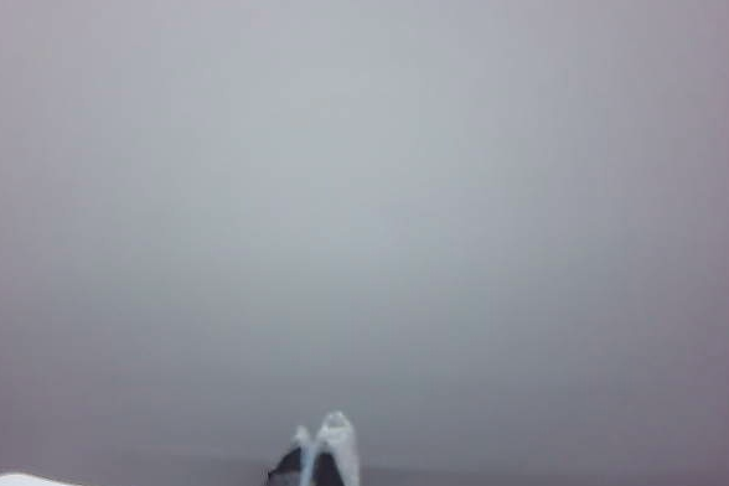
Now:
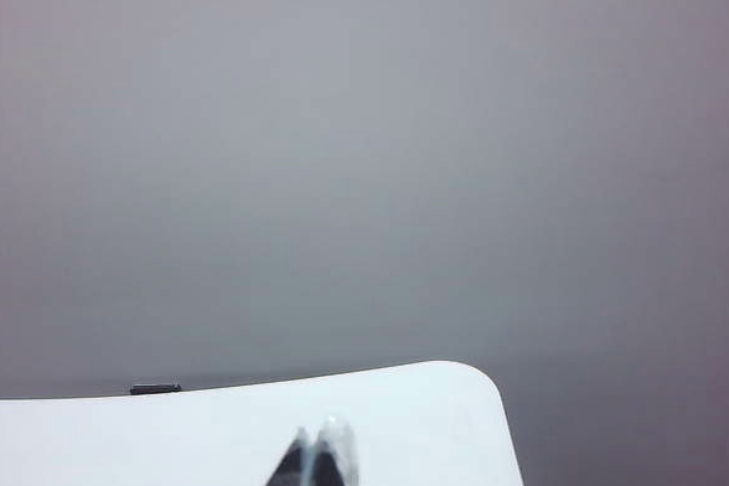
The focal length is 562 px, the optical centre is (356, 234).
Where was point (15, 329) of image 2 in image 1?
[171, 409]
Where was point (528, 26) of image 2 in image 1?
[677, 139]
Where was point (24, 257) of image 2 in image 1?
[184, 345]
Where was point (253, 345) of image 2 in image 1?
[385, 442]
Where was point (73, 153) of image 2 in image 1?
[232, 256]
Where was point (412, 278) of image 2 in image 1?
[551, 386]
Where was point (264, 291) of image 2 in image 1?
[398, 390]
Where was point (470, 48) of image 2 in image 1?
[613, 161]
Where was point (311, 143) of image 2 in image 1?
[448, 250]
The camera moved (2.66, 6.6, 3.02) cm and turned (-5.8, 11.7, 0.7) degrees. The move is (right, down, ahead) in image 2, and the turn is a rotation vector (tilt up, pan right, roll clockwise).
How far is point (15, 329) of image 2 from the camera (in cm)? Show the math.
Match in image 1: (171, 409)
Lens distortion: small
Corrected for the turn = (171, 409) rotated by (5.8, -11.7, -0.7) degrees = (42, 364)
Disparity in y = 364 − 329 = 35 px
Pixels from centre = 364 − 234 = 130 px
Depth = (focal length × move down − pixels from centre × move ahead) ÷ disparity = (562 × 6.6 − 130 × 3.02) ÷ 35 = (3709.2 − 392.6) ÷ 35 = 3316.6 ÷ 35 = 94.8 cm
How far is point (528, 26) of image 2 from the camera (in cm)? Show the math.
Match in image 1: (677, 139)
Lens distortion: small
Corrected for the turn = (677, 139) rotated by (5.8, -11.7, -0.7) degrees = (543, 87)
Disparity in y = 87 − 26 = 61 px
Pixels from centre = 87 − 234 = -147 px
Depth = (focal length × move down − pixels from centre × move ahead) ÷ disparity = (562 × 6.6 − (-147) × 3.02) ÷ 61 = (3709.2 − (-443.94)) ÷ 61 = 4153.14 ÷ 61 = 68.1 cm
